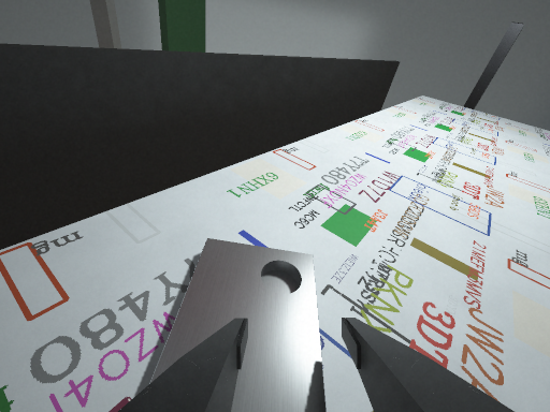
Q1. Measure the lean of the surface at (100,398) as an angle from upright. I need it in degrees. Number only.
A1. 90

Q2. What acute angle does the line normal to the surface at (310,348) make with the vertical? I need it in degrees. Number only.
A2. 0

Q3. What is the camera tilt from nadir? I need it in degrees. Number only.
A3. 55

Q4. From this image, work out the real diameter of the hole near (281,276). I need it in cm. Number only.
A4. 3.5

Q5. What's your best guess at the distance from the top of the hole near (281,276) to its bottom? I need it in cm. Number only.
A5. 1.3

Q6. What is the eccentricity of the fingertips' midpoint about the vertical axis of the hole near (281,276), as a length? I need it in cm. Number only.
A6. 5.2

